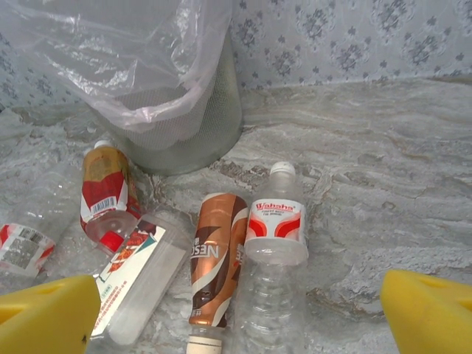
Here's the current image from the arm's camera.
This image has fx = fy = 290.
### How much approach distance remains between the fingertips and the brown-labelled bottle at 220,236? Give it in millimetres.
173 millimetres.

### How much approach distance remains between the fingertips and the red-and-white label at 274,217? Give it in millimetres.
179 millimetres.

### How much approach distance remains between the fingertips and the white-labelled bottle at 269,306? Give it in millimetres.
143 millimetres.

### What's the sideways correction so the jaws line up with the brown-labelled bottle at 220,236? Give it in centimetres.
Left: 1.8 centimetres.

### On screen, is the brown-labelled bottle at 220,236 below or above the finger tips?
Above.

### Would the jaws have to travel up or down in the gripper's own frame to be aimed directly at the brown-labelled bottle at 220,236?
Down.

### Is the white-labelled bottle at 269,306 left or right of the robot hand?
Right.

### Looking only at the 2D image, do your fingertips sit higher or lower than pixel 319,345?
Higher.

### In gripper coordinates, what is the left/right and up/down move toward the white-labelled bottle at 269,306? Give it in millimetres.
Right: 33 millimetres / down: 176 millimetres.

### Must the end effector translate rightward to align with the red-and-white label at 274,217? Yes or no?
Yes.

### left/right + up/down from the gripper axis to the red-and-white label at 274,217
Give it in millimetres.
Right: 38 millimetres / down: 91 millimetres.

